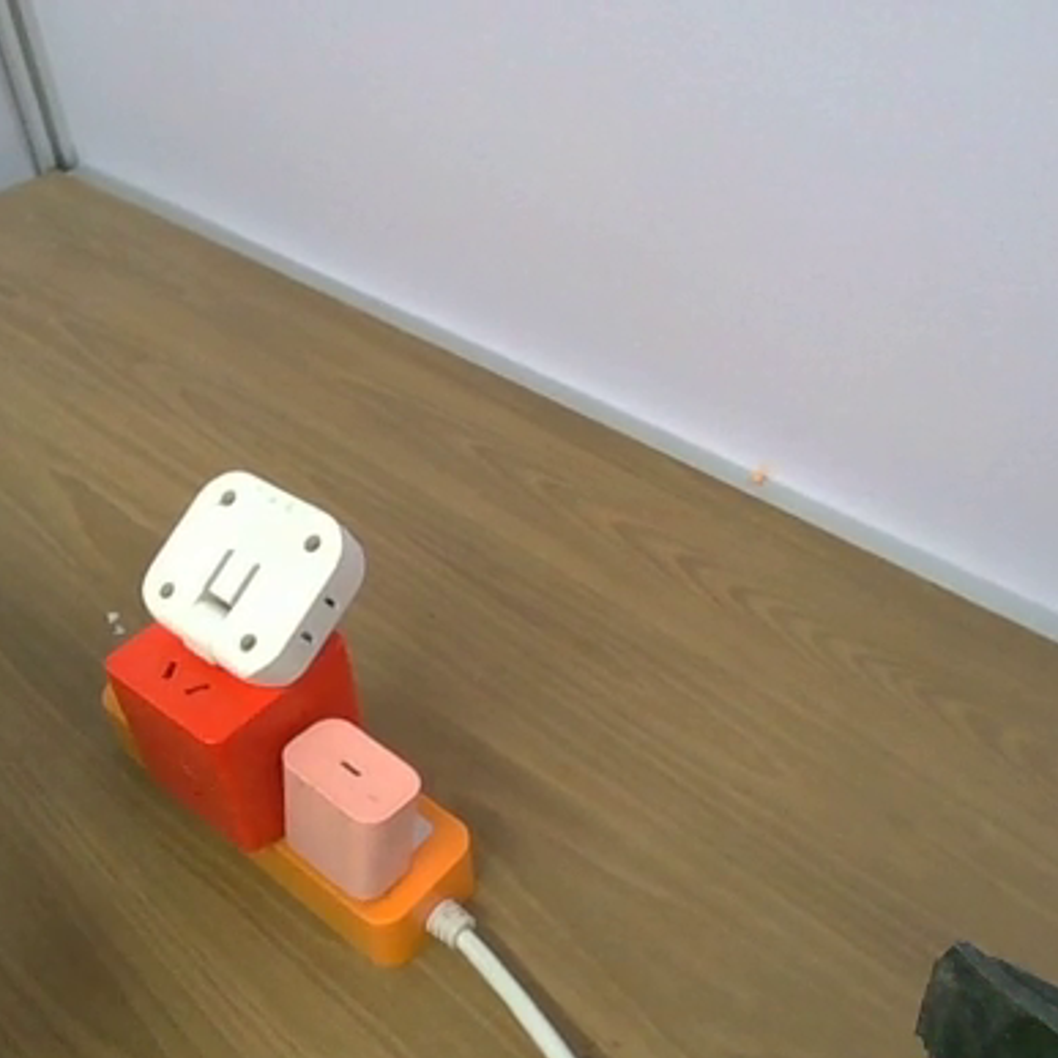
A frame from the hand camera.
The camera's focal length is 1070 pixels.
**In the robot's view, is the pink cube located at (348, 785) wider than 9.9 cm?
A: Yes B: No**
B: No

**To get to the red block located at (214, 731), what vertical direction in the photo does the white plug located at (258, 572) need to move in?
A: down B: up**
A: down

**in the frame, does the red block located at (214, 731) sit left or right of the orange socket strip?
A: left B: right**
A: left

